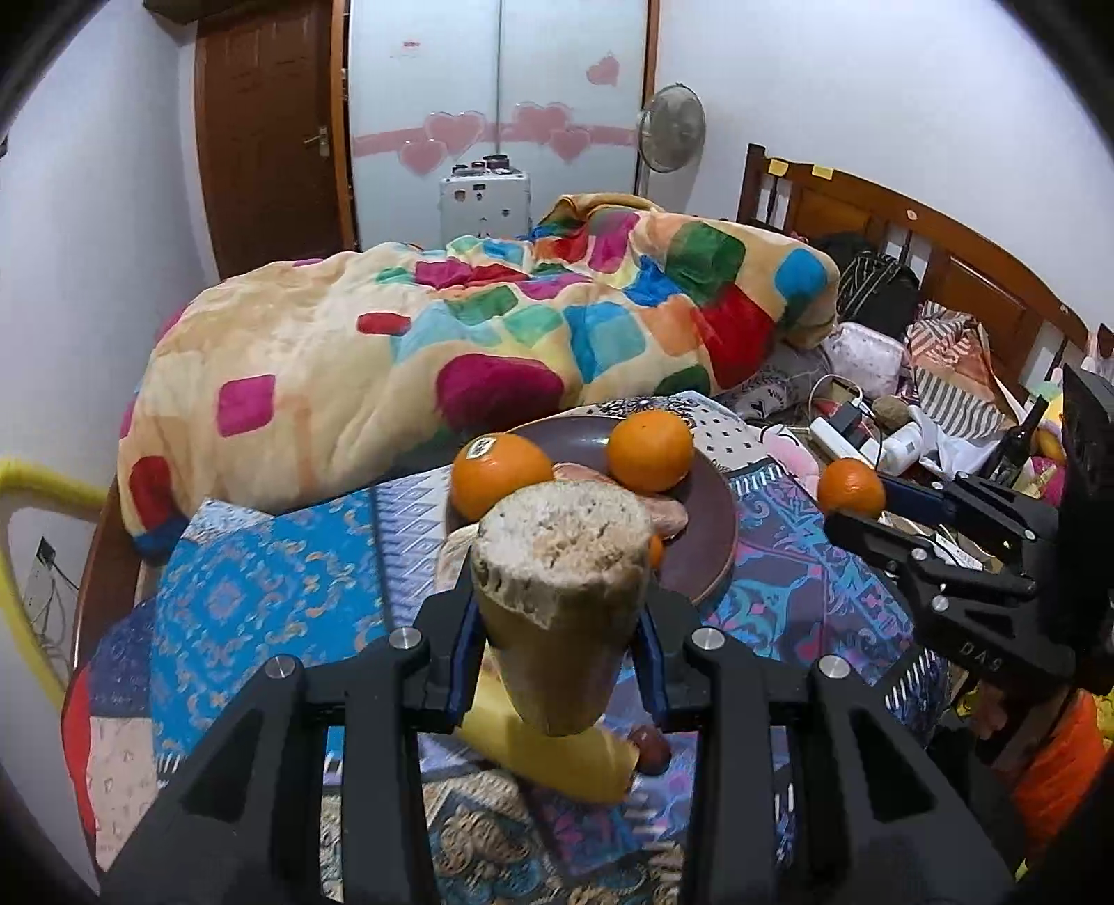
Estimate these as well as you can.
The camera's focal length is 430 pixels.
How far is the colourful quilt at <292, 384> from where the picture was taken?
0.463 m.
Planning a pinch grasp on the orange at <652, 444>: how wide is it?
0.061 m.
In this picture, how far from the camera is the brown plate at <697, 560>?
0.253 m.
